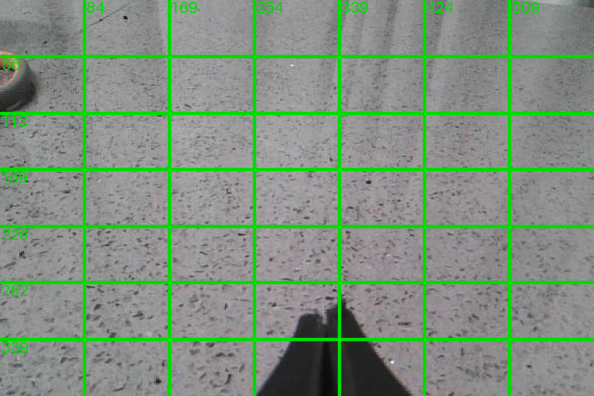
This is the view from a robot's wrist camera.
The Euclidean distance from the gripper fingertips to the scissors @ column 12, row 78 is 27.5 cm.
